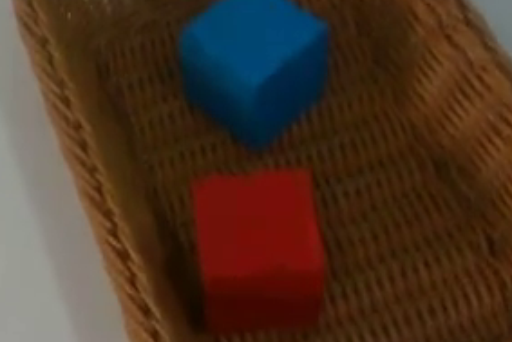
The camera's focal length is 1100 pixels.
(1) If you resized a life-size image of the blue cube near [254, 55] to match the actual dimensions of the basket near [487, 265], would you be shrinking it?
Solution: no
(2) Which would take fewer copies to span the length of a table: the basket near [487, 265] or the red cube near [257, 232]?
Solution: the basket
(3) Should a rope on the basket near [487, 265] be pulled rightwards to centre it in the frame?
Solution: no
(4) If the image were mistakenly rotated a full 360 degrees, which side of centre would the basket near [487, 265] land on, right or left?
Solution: right
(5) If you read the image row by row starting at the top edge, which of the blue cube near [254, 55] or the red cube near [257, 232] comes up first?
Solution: the blue cube
